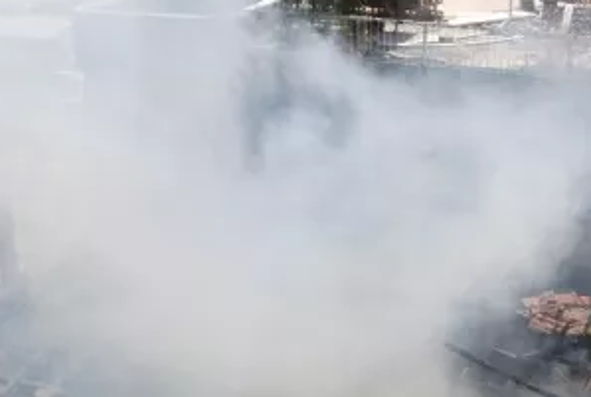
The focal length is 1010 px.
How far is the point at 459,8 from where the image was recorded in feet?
43.9

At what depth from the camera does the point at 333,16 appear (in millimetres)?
9979

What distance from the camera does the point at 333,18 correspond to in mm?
9908

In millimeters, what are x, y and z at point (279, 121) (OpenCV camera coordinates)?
(-143, -721, 9519)

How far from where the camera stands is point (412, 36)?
10.1 meters

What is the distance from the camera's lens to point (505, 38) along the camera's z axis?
9826 mm

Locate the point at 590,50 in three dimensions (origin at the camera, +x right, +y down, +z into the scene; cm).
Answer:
(279, -140, 947)

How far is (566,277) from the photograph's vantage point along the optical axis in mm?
9133

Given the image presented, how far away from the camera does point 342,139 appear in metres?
9.23

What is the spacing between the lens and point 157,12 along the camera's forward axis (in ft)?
35.3

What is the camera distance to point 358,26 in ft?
32.4
